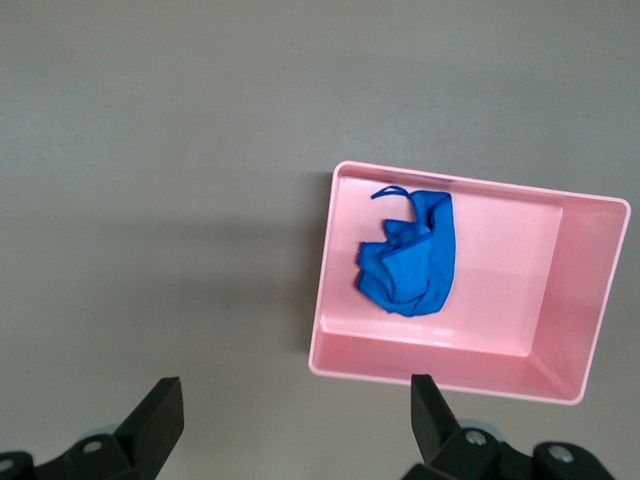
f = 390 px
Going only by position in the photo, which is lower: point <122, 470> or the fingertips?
point <122, 470>
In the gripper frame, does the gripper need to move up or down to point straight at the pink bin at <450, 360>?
down
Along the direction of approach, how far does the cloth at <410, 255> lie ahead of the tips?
31.6 centimeters
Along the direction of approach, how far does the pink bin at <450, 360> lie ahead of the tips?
33.2 centimeters
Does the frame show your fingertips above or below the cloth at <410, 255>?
below
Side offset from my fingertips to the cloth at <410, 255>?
12.2 centimeters right
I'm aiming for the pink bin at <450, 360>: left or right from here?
right
